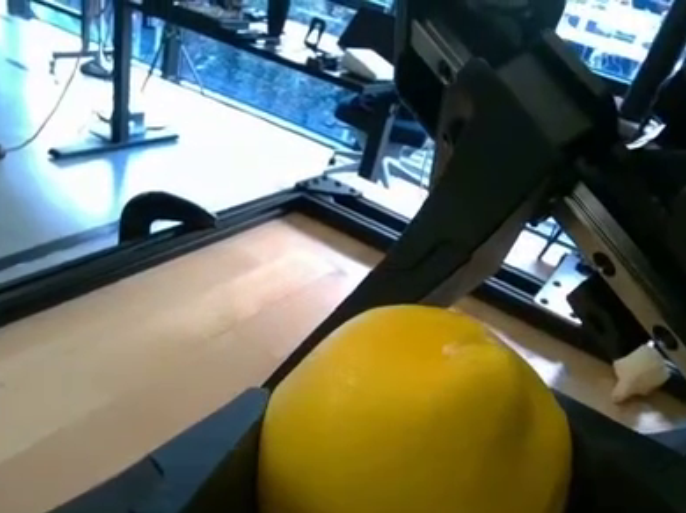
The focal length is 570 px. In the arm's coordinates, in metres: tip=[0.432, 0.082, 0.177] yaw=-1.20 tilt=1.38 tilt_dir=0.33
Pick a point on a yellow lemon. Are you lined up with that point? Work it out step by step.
Yellow lemon: at (415, 464)
Where the gripper would land if it went straight down: (400, 421)
Error right in the picture ~ -0.005 m (as if seen from straight overhead; perspective puts the point's pixel right of the landing spot)
Error up in the picture ~ -0.029 m
Picture right, in the arm's axes = (cos(yaw), sin(yaw)) = (cos(-1.20), sin(-1.20)) = (0.362, -0.932)
Picture up, in the arm's axes = (-sin(yaw), cos(yaw)) = (0.932, 0.362)
Move = error right * picture right + error up * picture up = -0.005 * (0.362, -0.932) + (-0.029) * (0.932, 0.362) = (-0.029, -0.006) m
New position = tip + move = (0.432, 0.082) + (-0.029, -0.006) = (0.403, 0.076) m
Length of the move = sqrt((-0.029)**2 + (-0.006)**2) = 0.030 m
Lined up (within 0.02 m)? 0.030 >= 0.02, so no
